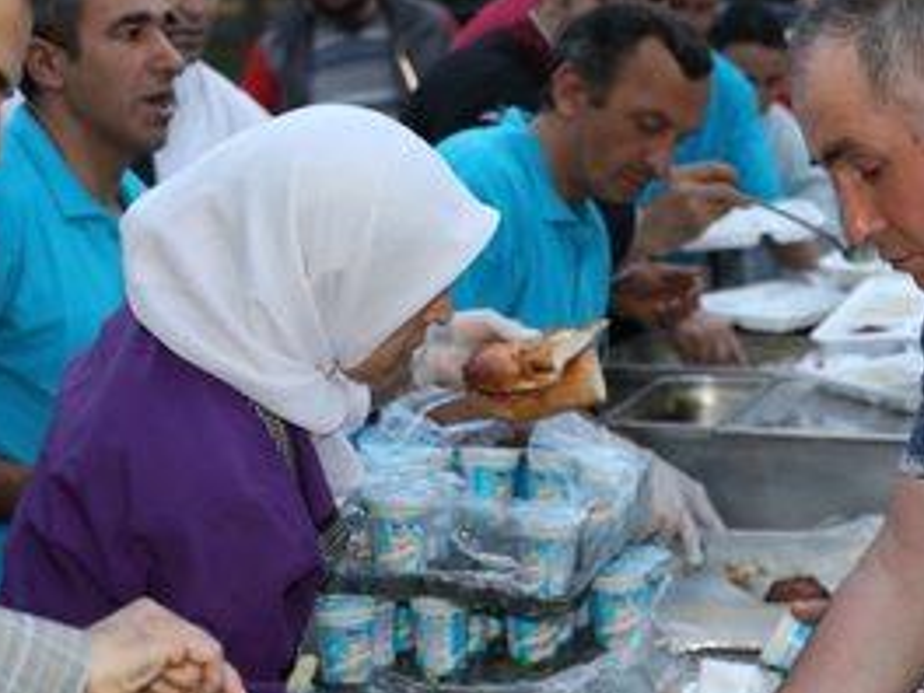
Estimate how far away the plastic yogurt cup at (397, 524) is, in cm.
316.6
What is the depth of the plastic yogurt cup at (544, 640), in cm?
321.1
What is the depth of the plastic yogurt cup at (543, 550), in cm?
321.5
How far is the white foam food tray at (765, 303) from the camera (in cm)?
621.1
